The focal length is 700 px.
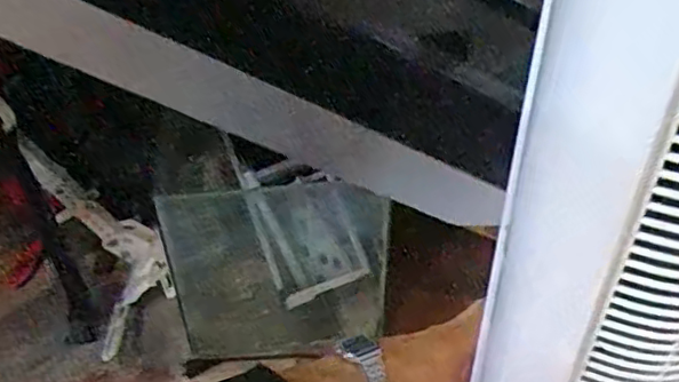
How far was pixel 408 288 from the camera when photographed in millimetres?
1085

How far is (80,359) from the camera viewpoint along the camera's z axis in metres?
1.130

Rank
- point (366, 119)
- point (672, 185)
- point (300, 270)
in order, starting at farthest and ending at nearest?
point (300, 270) > point (366, 119) > point (672, 185)

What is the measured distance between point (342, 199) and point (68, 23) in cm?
43.6

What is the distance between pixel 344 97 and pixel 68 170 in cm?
53.4

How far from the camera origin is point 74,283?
1203 mm

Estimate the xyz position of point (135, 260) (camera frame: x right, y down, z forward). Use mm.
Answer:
(-343, 116, 1173)

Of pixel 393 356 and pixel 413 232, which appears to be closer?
pixel 393 356

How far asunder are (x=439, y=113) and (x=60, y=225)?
2.278 ft

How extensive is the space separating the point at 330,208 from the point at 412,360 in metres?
0.397

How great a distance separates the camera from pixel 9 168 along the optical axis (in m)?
1.053

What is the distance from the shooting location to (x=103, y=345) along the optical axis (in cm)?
113.0

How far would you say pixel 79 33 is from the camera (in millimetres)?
639

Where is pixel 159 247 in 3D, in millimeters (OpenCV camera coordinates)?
(-296, 93, 1148)

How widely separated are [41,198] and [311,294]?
452mm

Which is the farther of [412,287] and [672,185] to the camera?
[412,287]

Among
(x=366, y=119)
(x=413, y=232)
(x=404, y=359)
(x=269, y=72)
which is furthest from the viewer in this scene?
(x=413, y=232)

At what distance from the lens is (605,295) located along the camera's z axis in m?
0.381

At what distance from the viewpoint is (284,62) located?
632 mm

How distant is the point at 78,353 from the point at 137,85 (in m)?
0.592

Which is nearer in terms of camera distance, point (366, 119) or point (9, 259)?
point (366, 119)

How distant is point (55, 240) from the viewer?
1.155 meters

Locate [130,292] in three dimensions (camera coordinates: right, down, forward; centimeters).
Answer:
(-33.9, 16.4, 113.4)
